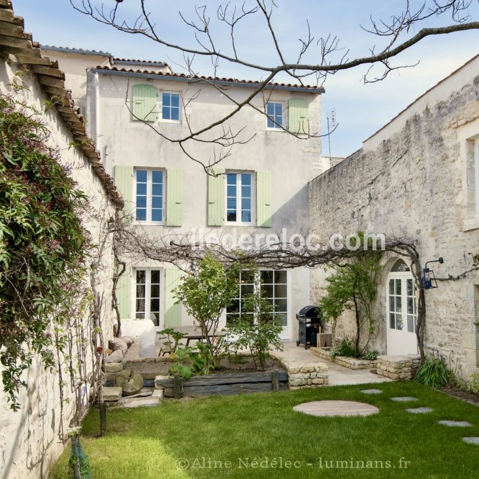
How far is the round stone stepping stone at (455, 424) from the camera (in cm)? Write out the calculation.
Edge pixels: (438, 423), (471, 425)
True size ≈ 37.5 cm
Size in the image = √((471 - 438)² + (425 - 423)²) = 33 px
Focal length ≈ 500 px
Distance = focal length × true size / size in the image = 500 × 37.5 / 33 = 568.2 cm
